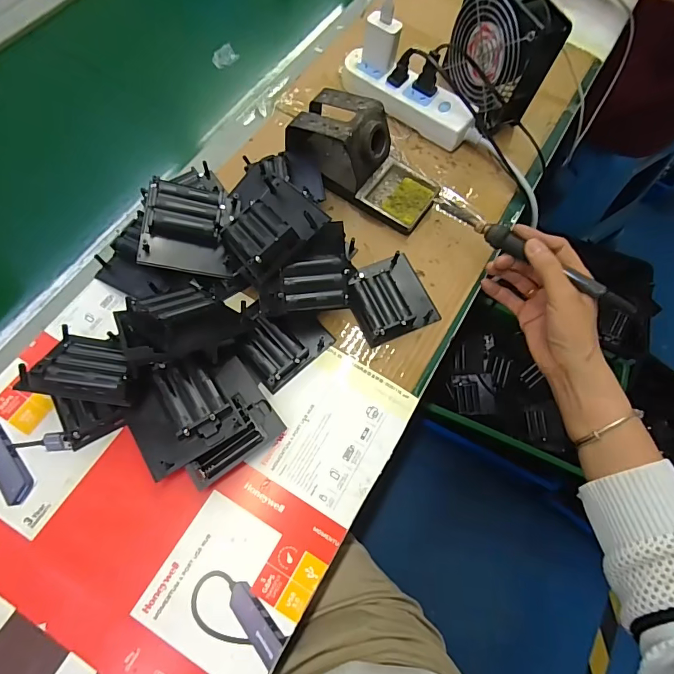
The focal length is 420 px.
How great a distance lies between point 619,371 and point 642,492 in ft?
2.296

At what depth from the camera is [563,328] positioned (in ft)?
1.250

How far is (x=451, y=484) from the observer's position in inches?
41.19

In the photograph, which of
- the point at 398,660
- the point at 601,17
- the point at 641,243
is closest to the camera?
the point at 398,660

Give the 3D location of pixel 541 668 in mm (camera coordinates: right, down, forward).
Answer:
(420, 680, 869)

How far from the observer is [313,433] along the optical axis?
36.8 cm

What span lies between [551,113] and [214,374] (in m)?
0.519

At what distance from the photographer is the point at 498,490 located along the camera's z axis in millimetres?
995

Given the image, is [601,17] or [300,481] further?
[601,17]

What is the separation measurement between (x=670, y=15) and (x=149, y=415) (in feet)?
3.126

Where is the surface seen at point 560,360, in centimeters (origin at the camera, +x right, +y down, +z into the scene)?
(20.2, 2.1, 38.4)

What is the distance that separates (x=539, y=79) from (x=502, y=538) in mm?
914

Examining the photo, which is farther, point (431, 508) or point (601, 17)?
point (431, 508)

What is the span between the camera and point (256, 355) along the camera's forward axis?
373 mm

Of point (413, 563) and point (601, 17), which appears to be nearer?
point (601, 17)

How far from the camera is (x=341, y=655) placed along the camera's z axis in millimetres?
421

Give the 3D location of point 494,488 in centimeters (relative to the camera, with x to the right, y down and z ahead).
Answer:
(37.1, 35.8, 100.1)

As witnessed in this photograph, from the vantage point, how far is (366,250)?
0.441 m

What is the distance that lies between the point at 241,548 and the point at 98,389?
162 mm

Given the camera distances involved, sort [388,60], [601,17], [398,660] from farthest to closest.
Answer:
[601,17]
[388,60]
[398,660]

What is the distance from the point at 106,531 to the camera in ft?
1.072

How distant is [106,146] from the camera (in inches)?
25.14

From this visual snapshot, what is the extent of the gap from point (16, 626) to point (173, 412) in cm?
17.8
